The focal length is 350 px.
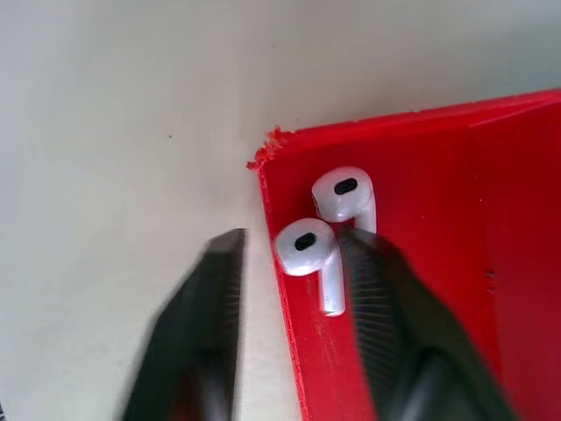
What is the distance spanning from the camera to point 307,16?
107 millimetres

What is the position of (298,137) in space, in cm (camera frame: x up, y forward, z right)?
(2.0, 9.7, 0.6)

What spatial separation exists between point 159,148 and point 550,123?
0.356 feet

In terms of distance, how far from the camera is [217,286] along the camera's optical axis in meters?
0.069

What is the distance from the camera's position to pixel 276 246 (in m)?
0.102

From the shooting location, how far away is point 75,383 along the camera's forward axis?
0.114m

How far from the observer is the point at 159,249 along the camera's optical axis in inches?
4.34

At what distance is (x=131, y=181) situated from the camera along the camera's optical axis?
109 mm

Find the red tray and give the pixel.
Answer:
(447, 210)

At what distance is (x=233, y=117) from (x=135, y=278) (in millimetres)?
60

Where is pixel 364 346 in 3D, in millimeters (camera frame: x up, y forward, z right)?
(-32, 80, 21)

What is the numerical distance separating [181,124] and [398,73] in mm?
70

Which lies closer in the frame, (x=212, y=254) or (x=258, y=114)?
(x=212, y=254)

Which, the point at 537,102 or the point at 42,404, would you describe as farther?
the point at 42,404

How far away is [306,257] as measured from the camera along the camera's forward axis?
9.7 centimetres

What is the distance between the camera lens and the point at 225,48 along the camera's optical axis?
108 mm
